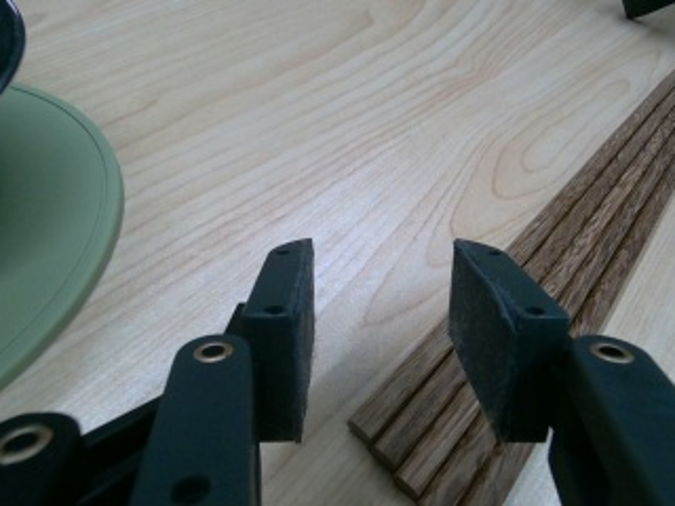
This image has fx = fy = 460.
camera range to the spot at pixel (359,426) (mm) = 137
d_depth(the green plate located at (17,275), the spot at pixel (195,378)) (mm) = 71
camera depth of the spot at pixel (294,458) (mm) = 128
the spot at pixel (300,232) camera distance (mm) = 188
